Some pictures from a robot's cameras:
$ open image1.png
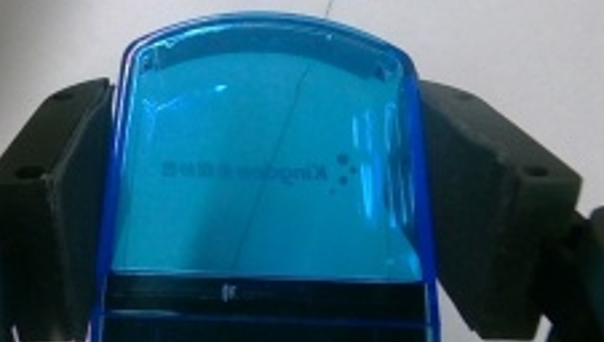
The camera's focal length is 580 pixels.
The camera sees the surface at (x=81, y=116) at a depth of 9 cm.
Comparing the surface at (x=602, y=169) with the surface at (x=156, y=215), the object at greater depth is the surface at (x=602, y=169).
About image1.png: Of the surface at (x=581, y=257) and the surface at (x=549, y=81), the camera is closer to the surface at (x=581, y=257).
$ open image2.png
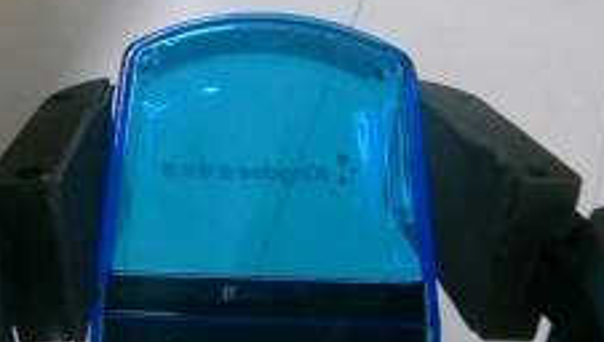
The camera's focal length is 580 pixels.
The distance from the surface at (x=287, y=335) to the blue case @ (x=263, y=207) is 2 cm.
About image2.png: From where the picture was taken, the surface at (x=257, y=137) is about 10 cm away.
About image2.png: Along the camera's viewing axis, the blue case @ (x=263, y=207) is 9 cm out.
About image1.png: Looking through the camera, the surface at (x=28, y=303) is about 8 cm away.
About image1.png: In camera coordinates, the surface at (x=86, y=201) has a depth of 9 cm.
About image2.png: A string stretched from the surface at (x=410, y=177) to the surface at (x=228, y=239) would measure 3 cm.
